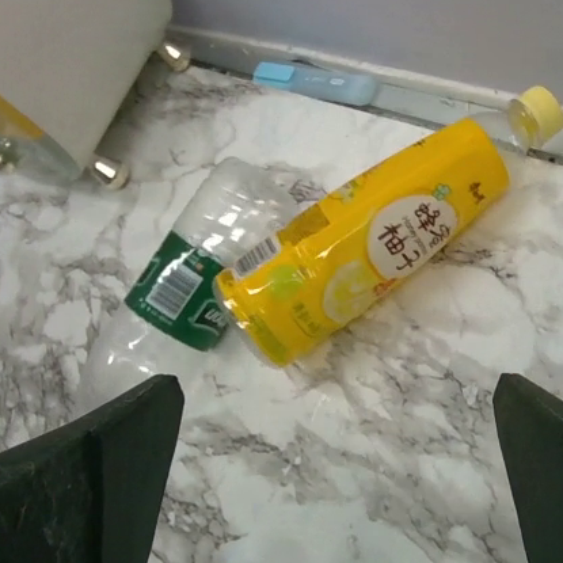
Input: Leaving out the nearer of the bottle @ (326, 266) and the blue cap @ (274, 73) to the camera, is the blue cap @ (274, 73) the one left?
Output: yes
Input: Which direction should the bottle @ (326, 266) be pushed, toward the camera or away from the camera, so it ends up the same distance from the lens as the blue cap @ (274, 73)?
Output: away from the camera
